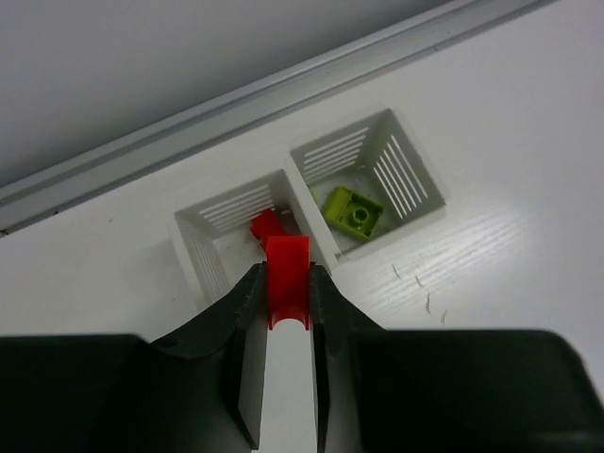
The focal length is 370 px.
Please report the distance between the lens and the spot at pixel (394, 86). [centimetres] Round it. About 36 centimetres.
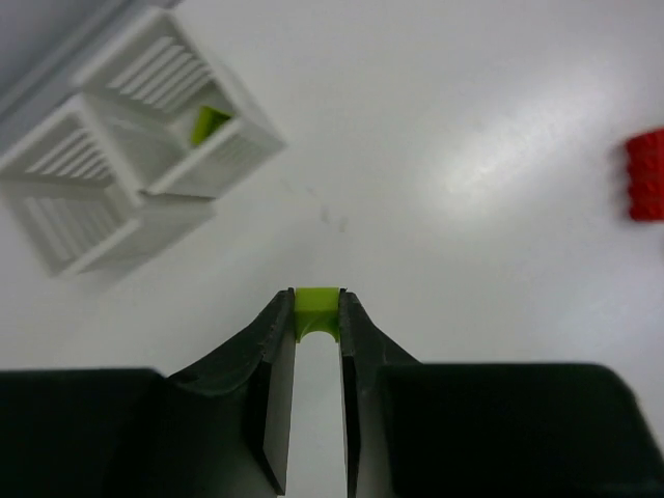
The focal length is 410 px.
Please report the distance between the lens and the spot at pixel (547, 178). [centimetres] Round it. About 31 centimetres.
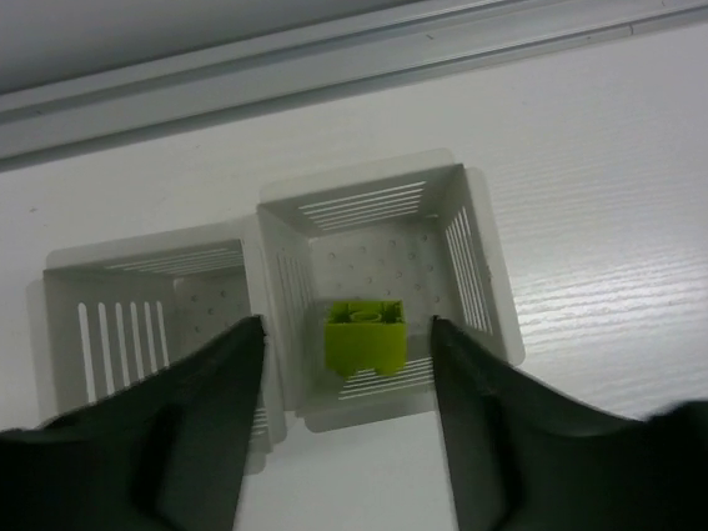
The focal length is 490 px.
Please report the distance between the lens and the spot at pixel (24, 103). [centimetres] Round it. About 31 centimetres.
